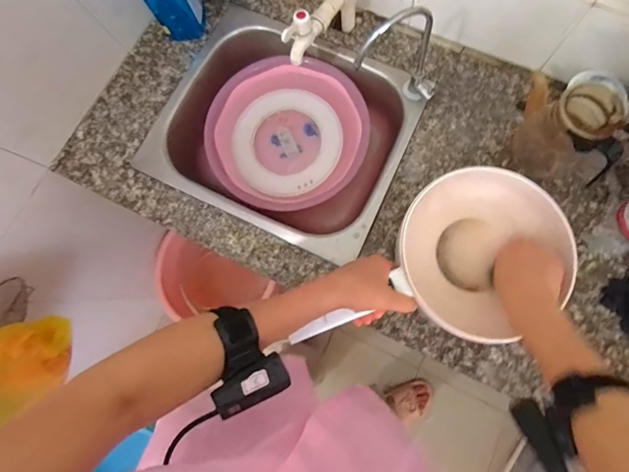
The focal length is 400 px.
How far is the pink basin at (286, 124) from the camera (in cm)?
79.2
